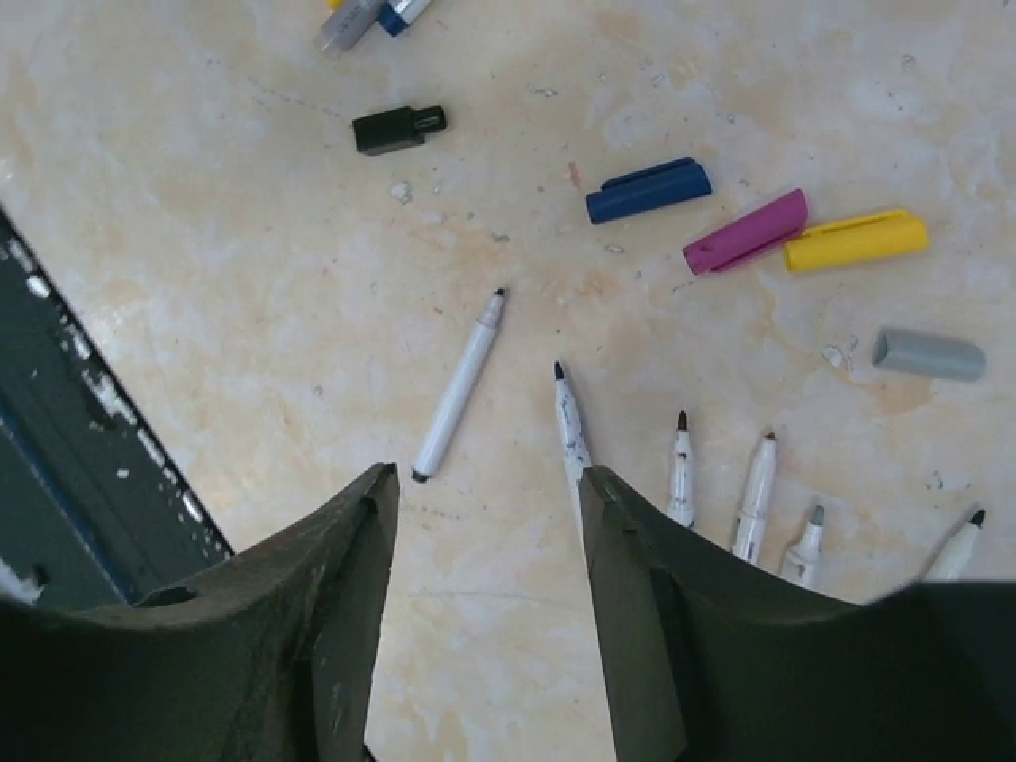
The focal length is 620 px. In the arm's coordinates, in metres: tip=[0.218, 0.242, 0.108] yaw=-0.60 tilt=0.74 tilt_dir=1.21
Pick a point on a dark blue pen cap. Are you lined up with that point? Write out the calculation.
Dark blue pen cap: at (678, 181)
Going straight down, the gripper lands at: (547, 398)
Gap right in the picture ≈ 0.045 m
Gap up in the picture ≈ 0.079 m
Picture right, in the arm's axes = (cos(yaw), sin(yaw)) = (cos(-0.60), sin(-0.60)) = (0.825, -0.565)
Picture up, in the arm's axes = (-sin(yaw), cos(yaw)) = (0.565, 0.825)
Move = gap right · picture right + gap up · picture up = 0.045 · (0.825, -0.565) + 0.079 · (0.565, 0.825) = (0.082, 0.040) m
New position = tip + move = (0.218, 0.242) + (0.082, 0.040) = (0.300, 0.282) m
Length of the move = √(0.082² + 0.040²) = 0.091 m
Lined up (within 0.02 m)? 0.091 ≥ 0.02, so no
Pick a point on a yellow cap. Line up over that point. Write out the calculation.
Yellow cap: at (891, 234)
Going straight down, the gripper lands at: (547, 398)
Gap right in the picture ≈ 0.112 m
Gap up in the picture ≈ 0.062 m
Picture right, in the arm's axes = (cos(yaw), sin(yaw)) = (cos(-0.60), sin(-0.60)) = (0.825, -0.565)
Picture up, in the arm's axes = (-sin(yaw), cos(yaw)) = (0.565, 0.825)
Move = gap right · picture right + gap up · picture up = 0.112 · (0.825, -0.565) + 0.062 · (0.565, 0.825) = (0.127, -0.012) m
New position = tip + move = (0.218, 0.242) + (0.127, -0.012) = (0.345, 0.230) m
Length of the move = √(0.127² + (-0.012)²) = 0.128 m
Lined up already (within 0.02 m)? 0.128 ≥ 0.02, so no
